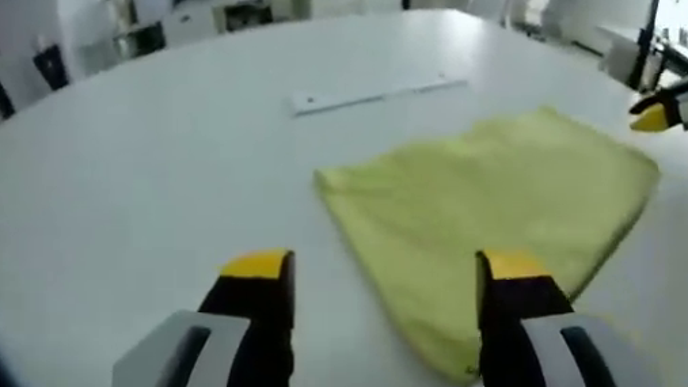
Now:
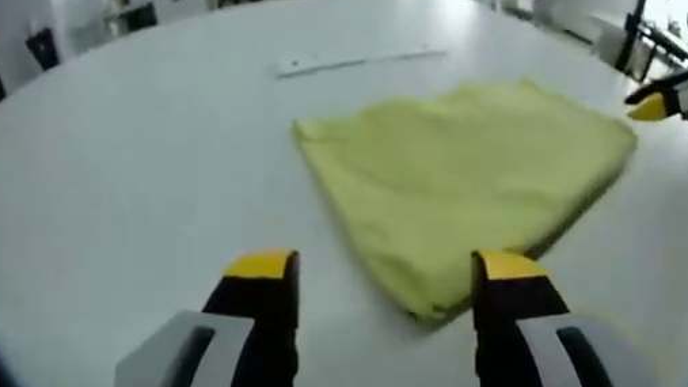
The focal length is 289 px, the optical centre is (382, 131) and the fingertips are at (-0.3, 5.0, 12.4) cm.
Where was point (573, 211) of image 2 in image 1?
[602, 253]
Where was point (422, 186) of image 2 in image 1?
[453, 240]
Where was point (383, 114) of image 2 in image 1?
[409, 159]
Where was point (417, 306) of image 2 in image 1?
[448, 367]
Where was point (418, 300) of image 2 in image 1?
[451, 362]
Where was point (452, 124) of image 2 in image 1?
[480, 166]
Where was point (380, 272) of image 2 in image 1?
[414, 335]
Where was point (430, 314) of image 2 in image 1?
[462, 375]
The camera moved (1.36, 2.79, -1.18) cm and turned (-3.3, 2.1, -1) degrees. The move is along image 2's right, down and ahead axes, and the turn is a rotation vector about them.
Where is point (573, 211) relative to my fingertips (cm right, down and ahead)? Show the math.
Same point in image 1: (602, 253)
Lens distortion: too large to triangulate
Depth ~ 19.3 cm
Right of the camera ~ 15.7 cm
Down from the camera ~ 6.5 cm
From the fingertips = (right, down, depth) - fingertips = (15.7, 6.5, 19.3) - (-0.3, 5.0, 12.4) = (16.0, 1.5, 6.9) cm
Between the fingers? no
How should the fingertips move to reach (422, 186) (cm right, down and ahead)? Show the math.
Same point in image 1: (453, 240)
Lens distortion: too large to triangulate
Depth ~ 21.6 cm
Right of the camera = (x - centre x) * depth / focal length = (422 - 382) * 21.6 / 289 = 3.0 cm
Down from the camera = (y - centre y) * depth / focal length = (186 - 131) * 21.6 / 289 = 4.1 cm
From the fingertips = (right, down, depth) - fingertips = (3.0, 4.1, 21.6) - (-0.3, 5.0, 12.4) = (3.3, -0.9, 9.2) cm
Between the fingers? no
